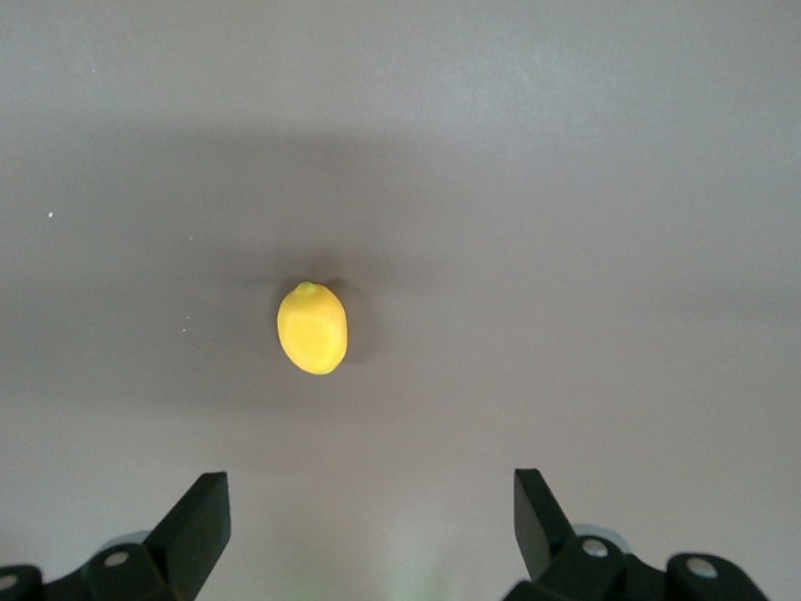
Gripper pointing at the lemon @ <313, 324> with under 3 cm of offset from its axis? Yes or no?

No.

